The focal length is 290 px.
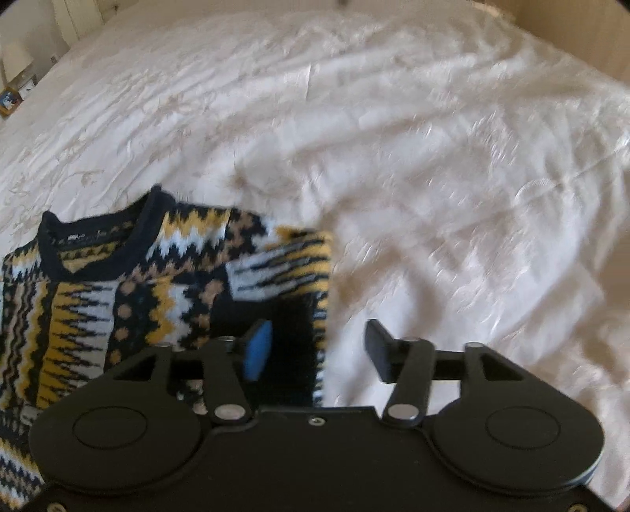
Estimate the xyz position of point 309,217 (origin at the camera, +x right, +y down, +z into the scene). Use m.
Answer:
(-0.007, -0.031, 0.211)

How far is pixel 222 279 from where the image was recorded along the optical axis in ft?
0.61

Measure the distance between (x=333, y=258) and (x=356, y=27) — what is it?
491 mm

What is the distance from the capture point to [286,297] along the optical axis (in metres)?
0.17

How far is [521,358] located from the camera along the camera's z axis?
0.499 feet

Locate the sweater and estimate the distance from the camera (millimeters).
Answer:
(118, 295), 178 millimeters

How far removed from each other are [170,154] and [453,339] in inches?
11.82

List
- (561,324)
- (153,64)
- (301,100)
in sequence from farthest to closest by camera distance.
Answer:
(153,64)
(301,100)
(561,324)

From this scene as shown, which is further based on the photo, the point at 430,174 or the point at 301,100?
the point at 301,100

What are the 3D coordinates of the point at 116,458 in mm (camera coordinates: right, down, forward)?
(-37, 37, 35)

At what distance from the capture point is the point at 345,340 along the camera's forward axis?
169mm

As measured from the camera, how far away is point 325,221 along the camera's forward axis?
208 mm

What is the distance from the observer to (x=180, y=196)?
0.758 feet

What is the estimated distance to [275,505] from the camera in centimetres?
3.3

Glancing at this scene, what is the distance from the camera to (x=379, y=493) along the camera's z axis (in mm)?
36

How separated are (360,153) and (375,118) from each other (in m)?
0.06

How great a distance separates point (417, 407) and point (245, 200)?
0.20 metres

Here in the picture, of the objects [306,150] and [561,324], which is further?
[306,150]
